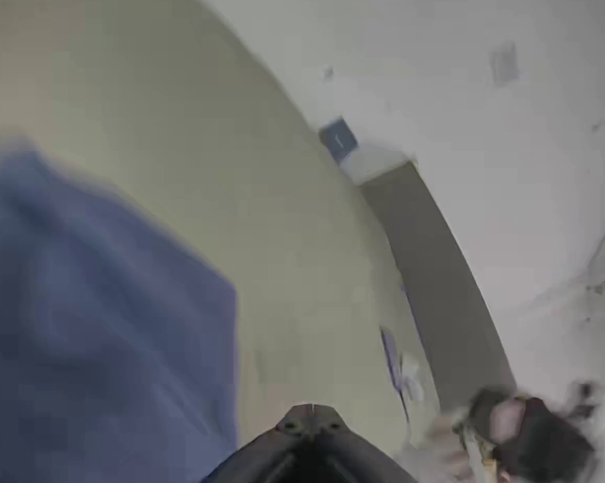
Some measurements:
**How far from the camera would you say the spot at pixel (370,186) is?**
About 145.7 cm.

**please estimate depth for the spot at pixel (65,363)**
The camera is 13.1 cm from the spot at pixel (65,363).

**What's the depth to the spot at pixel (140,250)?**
It's 22.4 cm away.

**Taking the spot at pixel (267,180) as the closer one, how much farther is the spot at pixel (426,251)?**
That's about 58.4 cm.

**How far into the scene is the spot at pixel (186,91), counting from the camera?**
That's 41.2 cm.

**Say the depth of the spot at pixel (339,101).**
About 118.1 cm.

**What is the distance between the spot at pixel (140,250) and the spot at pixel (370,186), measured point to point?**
Roughly 135.2 cm.

